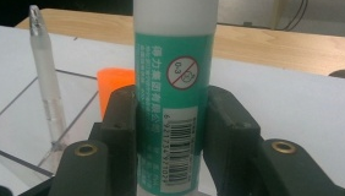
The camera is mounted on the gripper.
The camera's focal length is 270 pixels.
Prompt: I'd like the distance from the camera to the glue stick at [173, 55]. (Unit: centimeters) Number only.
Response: 8.4

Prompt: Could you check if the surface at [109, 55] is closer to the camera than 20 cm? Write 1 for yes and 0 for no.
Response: 0

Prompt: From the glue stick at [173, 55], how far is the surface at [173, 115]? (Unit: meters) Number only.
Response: 0.020

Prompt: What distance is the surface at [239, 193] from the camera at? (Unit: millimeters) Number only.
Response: 83

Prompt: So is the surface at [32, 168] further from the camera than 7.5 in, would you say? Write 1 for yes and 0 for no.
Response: 0

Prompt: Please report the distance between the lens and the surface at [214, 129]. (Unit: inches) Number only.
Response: 3.5

